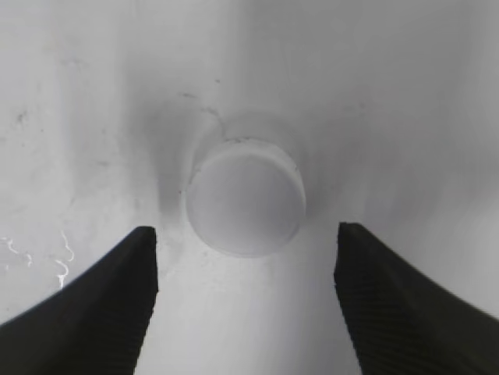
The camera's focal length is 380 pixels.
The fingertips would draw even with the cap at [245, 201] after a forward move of 0.3 in.
